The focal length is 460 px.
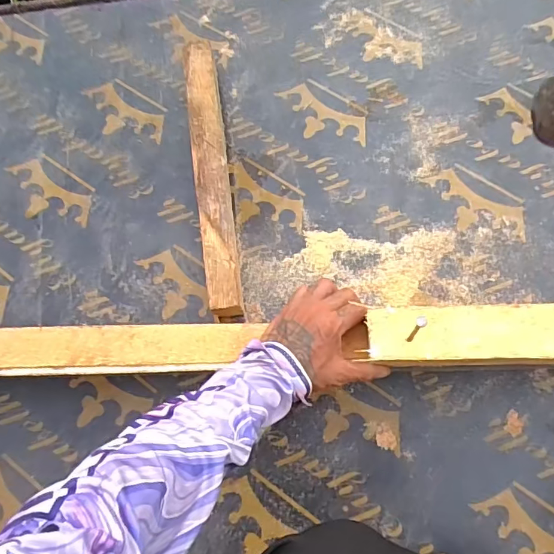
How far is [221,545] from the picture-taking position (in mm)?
566

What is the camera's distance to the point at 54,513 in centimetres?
24.0

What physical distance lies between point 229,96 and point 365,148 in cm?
24.4

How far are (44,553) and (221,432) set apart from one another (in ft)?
0.513

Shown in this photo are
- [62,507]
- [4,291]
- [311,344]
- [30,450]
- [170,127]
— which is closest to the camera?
[62,507]

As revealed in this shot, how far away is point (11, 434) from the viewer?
0.618 m

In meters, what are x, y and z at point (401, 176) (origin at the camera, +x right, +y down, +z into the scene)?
(0.192, -0.156, 0.714)

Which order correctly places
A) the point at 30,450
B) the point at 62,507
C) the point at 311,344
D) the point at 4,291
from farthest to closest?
the point at 4,291 → the point at 30,450 → the point at 311,344 → the point at 62,507

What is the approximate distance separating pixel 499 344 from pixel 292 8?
2.291 feet

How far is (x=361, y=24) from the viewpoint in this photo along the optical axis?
0.809 meters

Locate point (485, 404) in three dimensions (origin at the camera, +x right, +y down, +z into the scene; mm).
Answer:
(273, 166, 603)

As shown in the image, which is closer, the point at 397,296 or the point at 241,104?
the point at 397,296

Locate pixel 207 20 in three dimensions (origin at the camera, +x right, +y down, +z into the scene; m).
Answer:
(-0.126, -0.463, 0.834)

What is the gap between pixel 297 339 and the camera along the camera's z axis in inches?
17.34

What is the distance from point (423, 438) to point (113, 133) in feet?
2.168

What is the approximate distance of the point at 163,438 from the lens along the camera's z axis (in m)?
0.314

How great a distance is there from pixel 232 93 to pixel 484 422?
629mm

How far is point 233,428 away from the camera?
0.363m

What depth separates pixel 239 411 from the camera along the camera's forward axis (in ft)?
1.221

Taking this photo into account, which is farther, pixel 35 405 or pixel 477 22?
pixel 477 22

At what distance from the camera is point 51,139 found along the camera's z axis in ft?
2.508

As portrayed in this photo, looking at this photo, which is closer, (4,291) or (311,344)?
(311,344)

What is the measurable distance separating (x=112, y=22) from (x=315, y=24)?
0.371 meters
